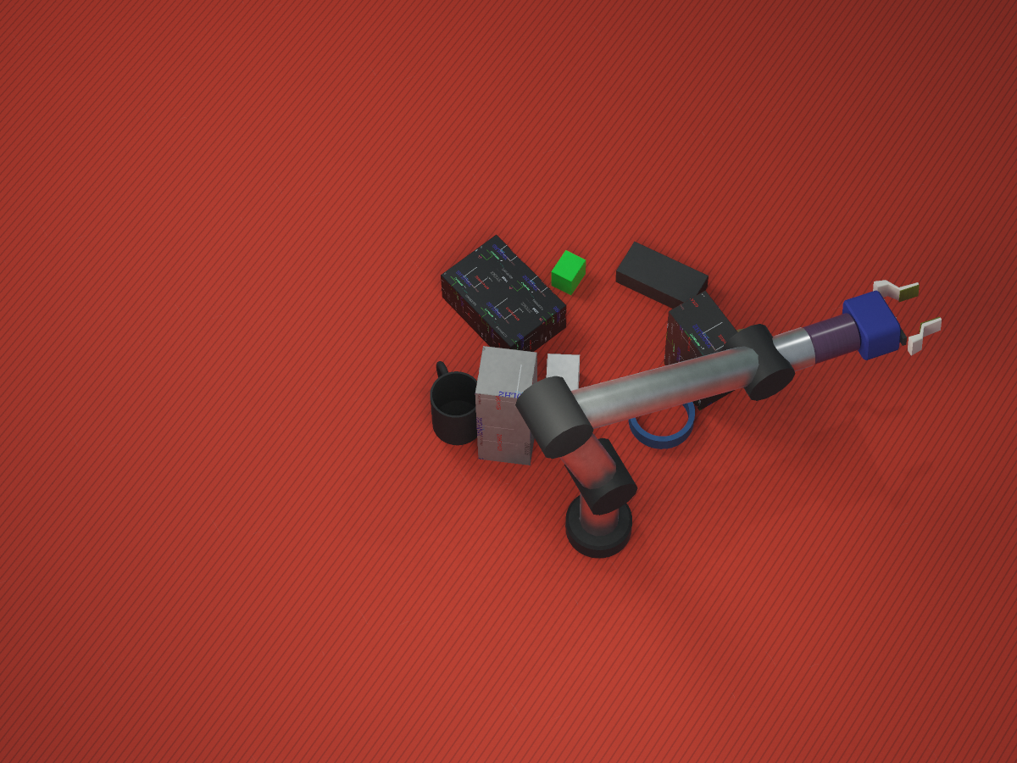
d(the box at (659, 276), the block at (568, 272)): 0.4 ft
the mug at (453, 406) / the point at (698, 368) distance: 1.5 ft
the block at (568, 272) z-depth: 11.8 ft
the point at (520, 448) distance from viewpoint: 11.4 ft
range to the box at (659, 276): 11.8 ft
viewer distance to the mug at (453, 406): 11.6 ft
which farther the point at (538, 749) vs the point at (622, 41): the point at (622, 41)
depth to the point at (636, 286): 11.9 ft
